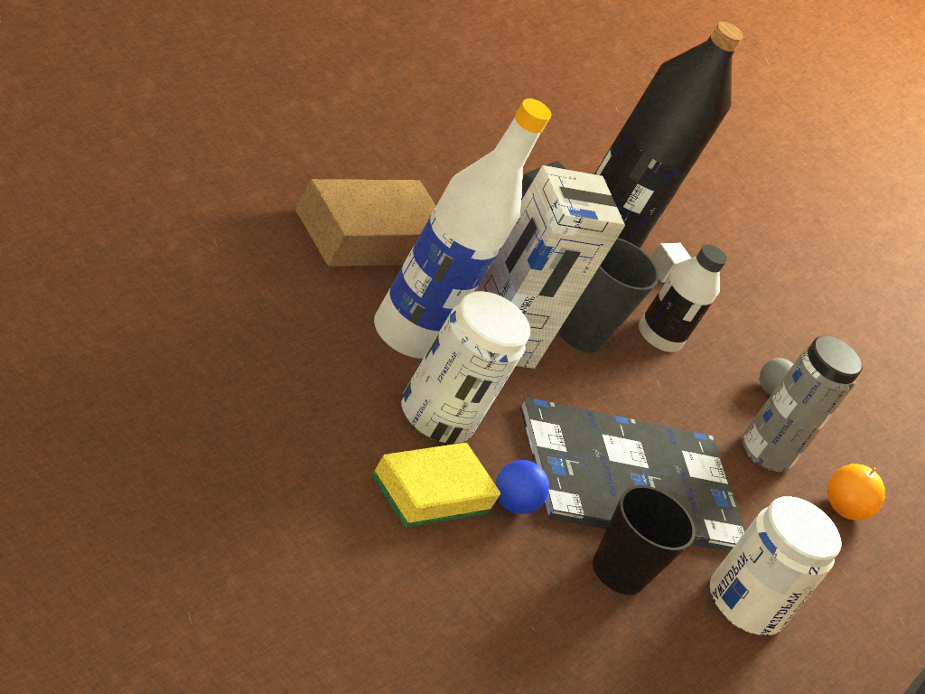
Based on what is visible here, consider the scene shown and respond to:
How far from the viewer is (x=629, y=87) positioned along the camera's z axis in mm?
2903

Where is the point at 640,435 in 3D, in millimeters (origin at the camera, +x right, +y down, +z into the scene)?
(183, 91, 2373)

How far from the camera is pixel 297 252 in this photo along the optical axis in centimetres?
236.5

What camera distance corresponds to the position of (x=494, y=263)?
235.0cm

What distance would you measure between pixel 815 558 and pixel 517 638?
30.0 centimetres

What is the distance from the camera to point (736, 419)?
8.162 feet

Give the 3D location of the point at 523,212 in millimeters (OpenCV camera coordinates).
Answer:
(61, -134, 2310)

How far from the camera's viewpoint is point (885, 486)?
2.518m

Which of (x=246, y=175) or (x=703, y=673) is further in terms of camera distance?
(x=246, y=175)

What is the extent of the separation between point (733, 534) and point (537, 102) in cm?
48.6

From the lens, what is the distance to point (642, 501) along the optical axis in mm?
2208

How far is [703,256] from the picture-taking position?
246.2 centimetres

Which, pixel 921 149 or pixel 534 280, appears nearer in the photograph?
pixel 534 280

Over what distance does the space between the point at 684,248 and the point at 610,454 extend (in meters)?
0.383

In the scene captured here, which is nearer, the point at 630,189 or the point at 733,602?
the point at 733,602

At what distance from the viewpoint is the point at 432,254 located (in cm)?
225.2

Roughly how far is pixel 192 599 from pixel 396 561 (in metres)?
0.221
